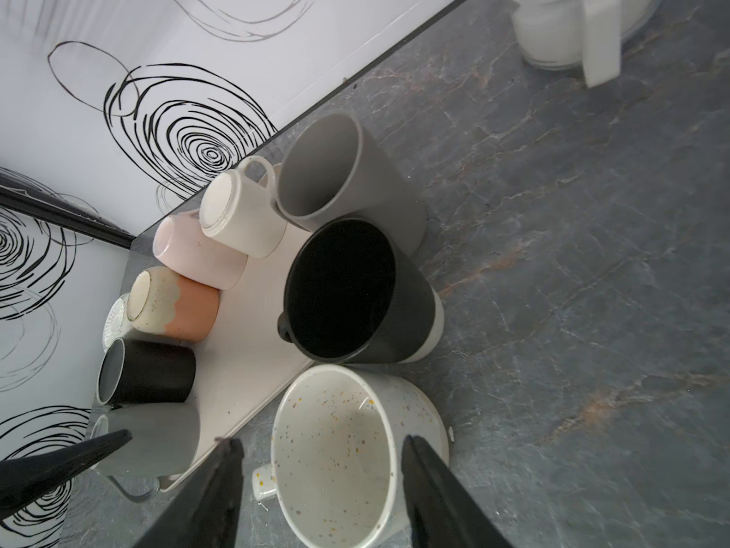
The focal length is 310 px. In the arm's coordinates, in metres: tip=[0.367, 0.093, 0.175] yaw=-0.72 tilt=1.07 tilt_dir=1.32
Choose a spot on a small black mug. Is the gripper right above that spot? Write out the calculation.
Small black mug: pixel (148, 375)
Going straight down, the gripper lands at: (473, 437)
Offset right in the image ≈ -0.366 m
Offset up in the image ≈ 0.066 m
Image right, in the arm's axes = (cos(yaw), sin(yaw)) = (cos(-0.72), sin(-0.72)) = (0.752, -0.659)
Image up, in the arm's axes = (-sin(yaw), cos(yaw)) = (0.659, 0.752)
Move = offset right · image right + offset up · image up = -0.366 · (0.752, -0.659) + 0.066 · (0.659, 0.752) = (-0.232, 0.291) m
Target = tip + move = (0.367, 0.093) + (-0.232, 0.291) = (0.135, 0.384) m
Length of the move = √((-0.232)² + 0.291²) = 0.372 m
Lined up (within 0.02 m)? 0.372 ≥ 0.02, so no
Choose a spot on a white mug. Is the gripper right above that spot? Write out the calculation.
White mug: pixel (242, 211)
Going straight down, the gripper lands at: (473, 437)
Offset right in the image ≈ -0.187 m
Offset up in the image ≈ 0.219 m
Image right, in the arm's axes = (cos(yaw), sin(yaw)) = (cos(-0.72), sin(-0.72)) = (0.752, -0.659)
Image up, in the arm's axes = (-sin(yaw), cos(yaw)) = (0.659, 0.752)
Move = offset right · image right + offset up · image up = -0.187 · (0.752, -0.659) + 0.219 · (0.659, 0.752) = (0.004, 0.288) m
Target = tip + move = (0.367, 0.093) + (0.004, 0.288) = (0.371, 0.381) m
Length of the move = √(0.004² + 0.288²) = 0.288 m
Lined up (within 0.02 m)? 0.288 ≥ 0.02, so no
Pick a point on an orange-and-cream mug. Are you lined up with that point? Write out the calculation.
Orange-and-cream mug: pixel (171, 308)
Going straight down, the gripper lands at: (473, 437)
Offset right in the image ≈ -0.327 m
Offset up in the image ≈ 0.141 m
Image right, in the arm's axes = (cos(yaw), sin(yaw)) = (cos(-0.72), sin(-0.72)) = (0.752, -0.659)
Image up, in the arm's axes = (-sin(yaw), cos(yaw)) = (0.659, 0.752)
Move = offset right · image right + offset up · image up = -0.327 · (0.752, -0.659) + 0.141 · (0.659, 0.752) = (-0.153, 0.322) m
Target = tip + move = (0.367, 0.093) + (-0.153, 0.322) = (0.214, 0.415) m
Length of the move = √((-0.153)² + 0.322²) = 0.357 m
Lined up (within 0.02 m)? 0.357 ≥ 0.02, so no
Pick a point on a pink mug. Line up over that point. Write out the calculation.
Pink mug: pixel (196, 255)
Going straight down, the gripper lands at: (473, 437)
Offset right in the image ≈ -0.274 m
Offset up in the image ≈ 0.195 m
Image right, in the arm's axes = (cos(yaw), sin(yaw)) = (cos(-0.72), sin(-0.72)) = (0.752, -0.659)
Image up, in the arm's axes = (-sin(yaw), cos(yaw)) = (0.659, 0.752)
Move = offset right · image right + offset up · image up = -0.274 · (0.752, -0.659) + 0.195 · (0.659, 0.752) = (-0.078, 0.327) m
Target = tip + move = (0.367, 0.093) + (-0.078, 0.327) = (0.289, 0.420) m
Length of the move = √((-0.078)² + 0.327²) = 0.336 m
Already lined up (within 0.02 m)? 0.336 ≥ 0.02, so no
